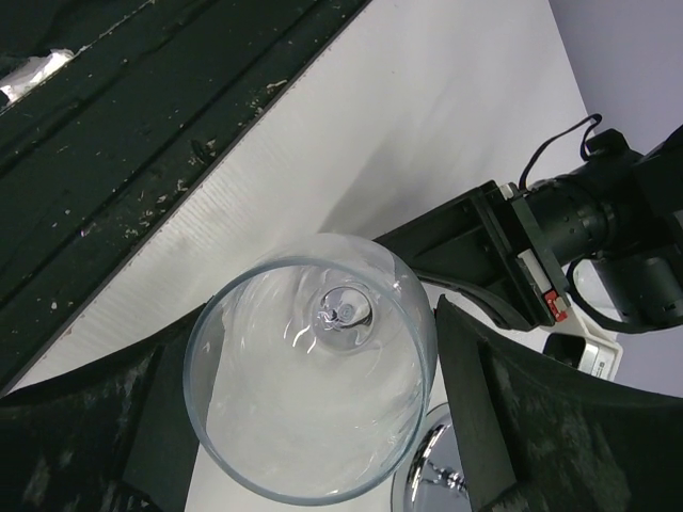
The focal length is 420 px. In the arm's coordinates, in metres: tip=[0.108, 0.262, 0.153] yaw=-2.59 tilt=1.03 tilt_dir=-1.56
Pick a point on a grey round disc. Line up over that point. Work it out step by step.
Grey round disc: pixel (428, 482)
Where the gripper would land: (186, 283)
Offset right in the picture ≈ 0.209 m
Offset up in the picture ≈ -0.202 m
Picture right, in the arm's axes = (cos(yaw), sin(yaw)) = (cos(-2.59), sin(-2.59)) = (-0.852, -0.524)
Picture up, in the arm's axes = (-sin(yaw), cos(yaw)) = (0.524, -0.852)
Move = offset right * picture right + offset up * picture up = 0.209 * (-0.852, -0.524) + (-0.202) * (0.524, -0.852) = (-0.284, 0.063) m
Goal = tip + move = (0.108, 0.262) + (-0.284, 0.063) = (-0.176, 0.325) m
Distance to move = sqrt((-0.284)^2 + 0.063^2) = 0.291 m
Lined up to begin with (within 0.02 m)? 0.291 >= 0.02, so no
